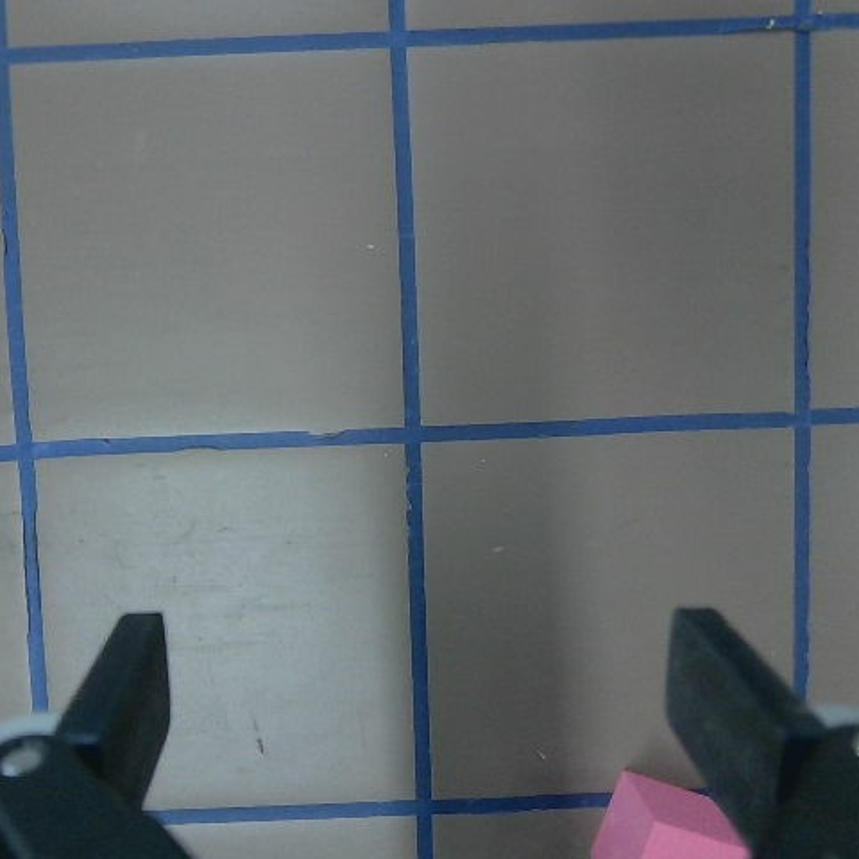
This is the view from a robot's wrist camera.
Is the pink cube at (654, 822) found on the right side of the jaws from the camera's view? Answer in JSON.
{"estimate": true}
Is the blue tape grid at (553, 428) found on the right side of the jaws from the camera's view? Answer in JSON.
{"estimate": true}
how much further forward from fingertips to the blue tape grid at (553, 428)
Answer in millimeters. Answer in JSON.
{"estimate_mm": 356}
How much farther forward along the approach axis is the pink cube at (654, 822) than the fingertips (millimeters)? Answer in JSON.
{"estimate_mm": 269}
